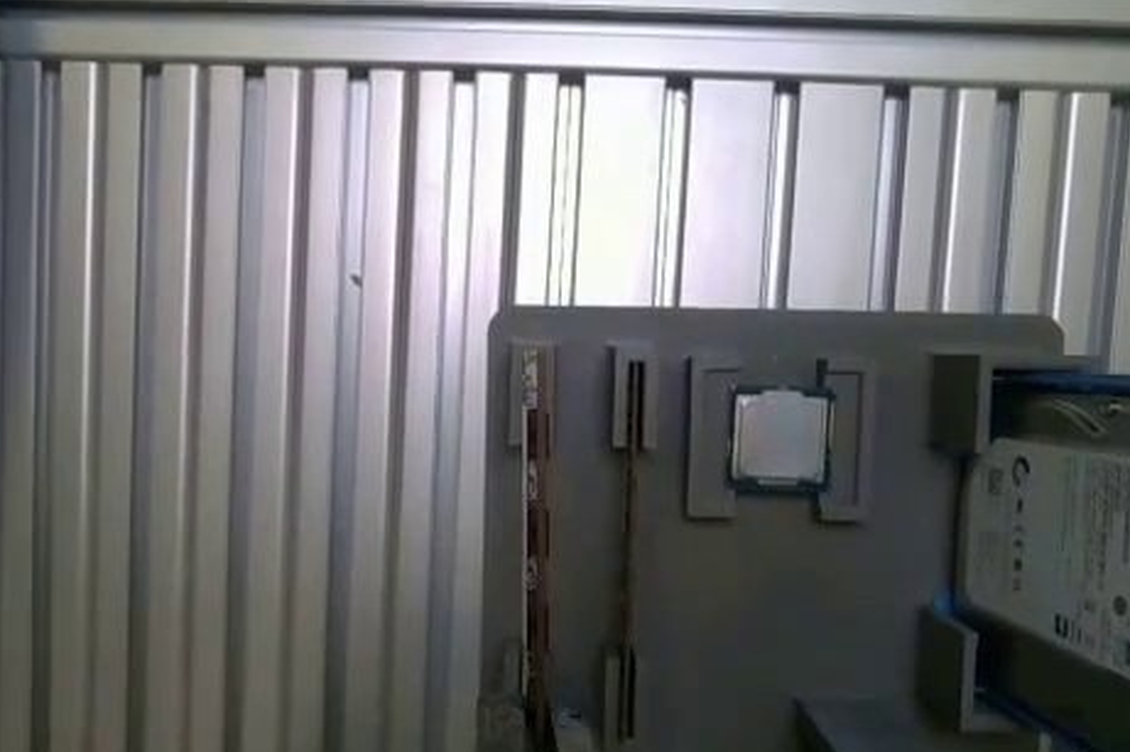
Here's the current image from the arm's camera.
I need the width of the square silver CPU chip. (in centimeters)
3.3

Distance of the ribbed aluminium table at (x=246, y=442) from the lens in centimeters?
37.1

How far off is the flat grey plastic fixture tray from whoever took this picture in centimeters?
35.7

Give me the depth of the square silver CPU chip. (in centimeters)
34.0

